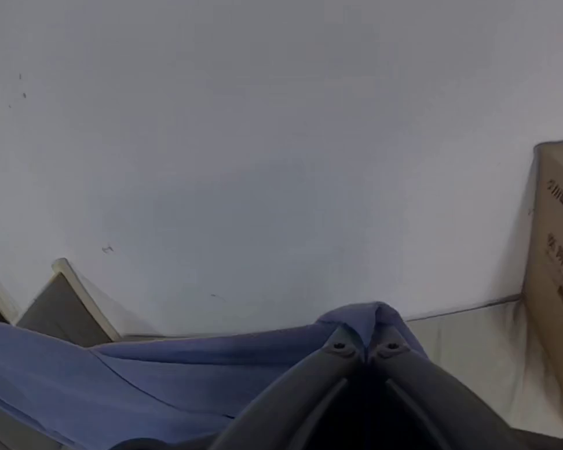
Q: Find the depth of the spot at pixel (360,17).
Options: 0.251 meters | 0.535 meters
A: 0.535 meters
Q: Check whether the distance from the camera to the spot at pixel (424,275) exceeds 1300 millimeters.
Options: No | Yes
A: No
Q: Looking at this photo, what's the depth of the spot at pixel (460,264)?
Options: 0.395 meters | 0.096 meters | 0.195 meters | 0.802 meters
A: 0.802 meters
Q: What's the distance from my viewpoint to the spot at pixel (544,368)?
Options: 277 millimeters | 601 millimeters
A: 601 millimeters
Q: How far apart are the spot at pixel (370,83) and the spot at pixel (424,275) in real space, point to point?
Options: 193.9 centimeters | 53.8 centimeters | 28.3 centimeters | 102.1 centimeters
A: 53.8 centimeters
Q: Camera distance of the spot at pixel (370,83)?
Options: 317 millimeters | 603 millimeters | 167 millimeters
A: 603 millimeters
